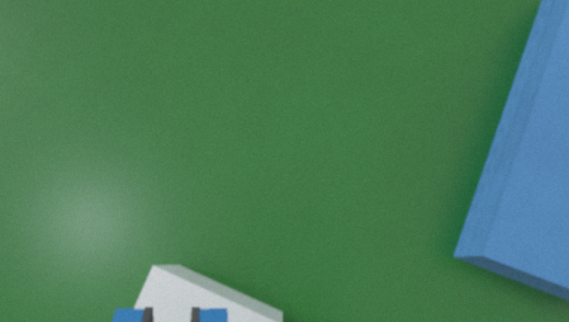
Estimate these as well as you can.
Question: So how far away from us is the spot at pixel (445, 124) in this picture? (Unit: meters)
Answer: I'd say 0.223 m.

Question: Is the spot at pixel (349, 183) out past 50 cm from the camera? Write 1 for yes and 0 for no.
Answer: 0

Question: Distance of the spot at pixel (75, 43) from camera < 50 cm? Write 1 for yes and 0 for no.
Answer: 1

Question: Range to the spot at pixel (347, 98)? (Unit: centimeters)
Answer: The spot at pixel (347, 98) sits about 22.5 cm away.

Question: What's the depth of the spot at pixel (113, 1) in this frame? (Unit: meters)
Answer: Looks like 0.232 m.

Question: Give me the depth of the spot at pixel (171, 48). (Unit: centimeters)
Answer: Around 22.8 cm.

